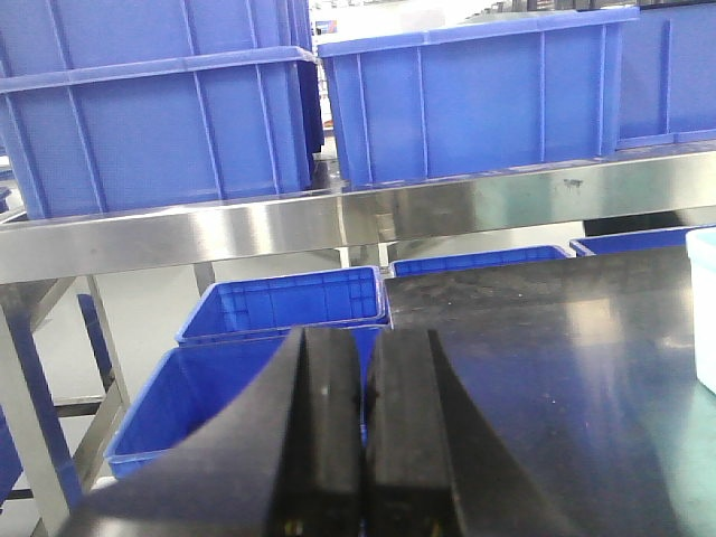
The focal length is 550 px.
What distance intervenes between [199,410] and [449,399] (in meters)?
1.04

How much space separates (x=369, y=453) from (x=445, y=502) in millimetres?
15

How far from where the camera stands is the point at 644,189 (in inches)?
22.59

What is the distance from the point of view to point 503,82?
0.60 metres

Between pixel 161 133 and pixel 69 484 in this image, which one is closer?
pixel 161 133

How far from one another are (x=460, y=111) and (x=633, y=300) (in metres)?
0.26

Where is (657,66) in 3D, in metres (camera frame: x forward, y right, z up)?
(0.694, 0.384, 0.219)

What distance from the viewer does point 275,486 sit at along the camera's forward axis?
2.49 inches

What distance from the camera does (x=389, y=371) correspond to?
9.8 cm

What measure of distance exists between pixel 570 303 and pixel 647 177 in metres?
0.18

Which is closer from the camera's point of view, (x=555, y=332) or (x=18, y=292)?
(x=555, y=332)

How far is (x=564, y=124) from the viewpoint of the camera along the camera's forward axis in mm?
617

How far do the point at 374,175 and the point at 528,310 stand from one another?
23.4cm

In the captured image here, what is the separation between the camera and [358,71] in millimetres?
592

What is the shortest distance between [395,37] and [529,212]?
230 millimetres

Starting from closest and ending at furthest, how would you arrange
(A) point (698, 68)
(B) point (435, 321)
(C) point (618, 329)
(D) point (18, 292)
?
(C) point (618, 329) < (B) point (435, 321) < (D) point (18, 292) < (A) point (698, 68)

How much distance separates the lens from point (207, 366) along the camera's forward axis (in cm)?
104.6

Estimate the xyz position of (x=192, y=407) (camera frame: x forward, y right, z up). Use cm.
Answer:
(102.9, -28.6, -30.5)

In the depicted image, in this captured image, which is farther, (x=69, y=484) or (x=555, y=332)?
(x=69, y=484)

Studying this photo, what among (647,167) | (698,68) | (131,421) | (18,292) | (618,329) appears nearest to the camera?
(618,329)

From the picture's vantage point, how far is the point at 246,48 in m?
0.58

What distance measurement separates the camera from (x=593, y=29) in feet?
1.92

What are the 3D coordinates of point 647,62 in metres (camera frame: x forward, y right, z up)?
(0.692, 0.370, 0.224)
